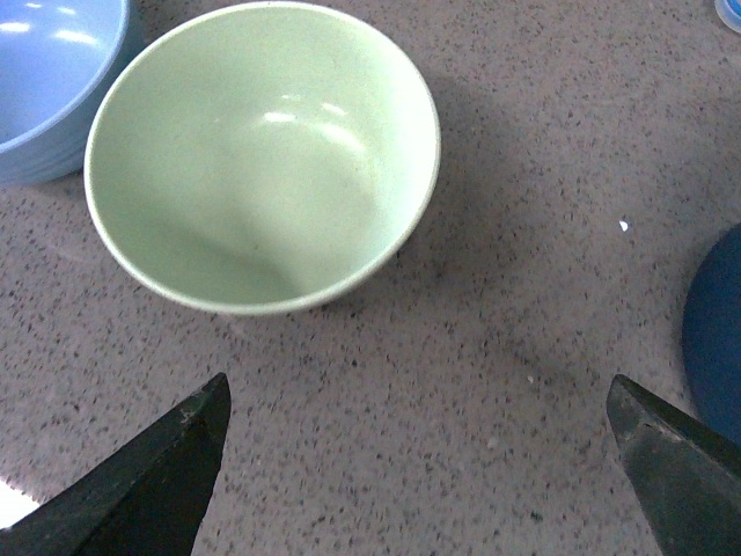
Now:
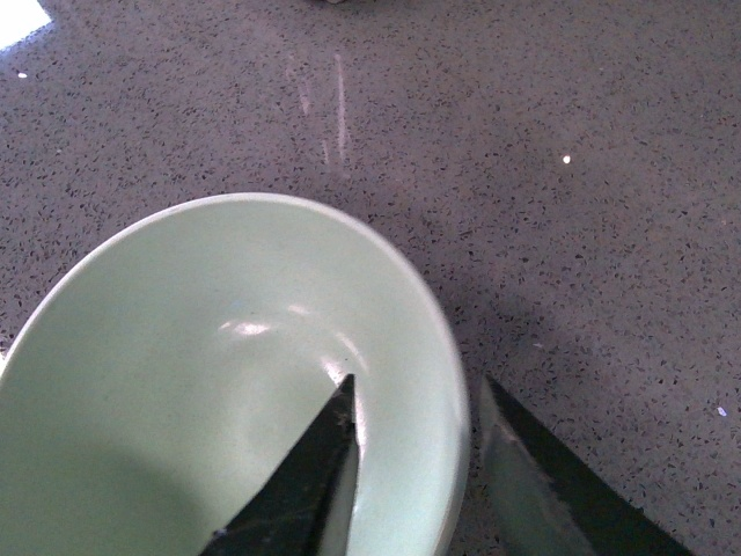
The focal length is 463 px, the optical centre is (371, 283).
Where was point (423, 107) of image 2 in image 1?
out of view
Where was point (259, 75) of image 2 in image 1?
out of view
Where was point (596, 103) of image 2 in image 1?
out of view
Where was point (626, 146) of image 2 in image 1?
out of view
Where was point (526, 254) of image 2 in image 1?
out of view
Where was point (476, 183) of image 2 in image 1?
out of view
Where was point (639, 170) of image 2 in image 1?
out of view
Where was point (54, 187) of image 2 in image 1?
out of view
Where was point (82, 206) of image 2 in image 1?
out of view
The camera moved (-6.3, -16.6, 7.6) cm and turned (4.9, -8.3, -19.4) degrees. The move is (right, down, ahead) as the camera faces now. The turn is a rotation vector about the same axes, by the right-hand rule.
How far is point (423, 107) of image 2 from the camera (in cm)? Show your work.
In image 1: out of view, so can't triangulate
Depth by eye ≈ 25.9 cm
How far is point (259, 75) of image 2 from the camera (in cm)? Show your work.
In image 1: out of view, so can't triangulate
Depth by eye ≈ 27.4 cm
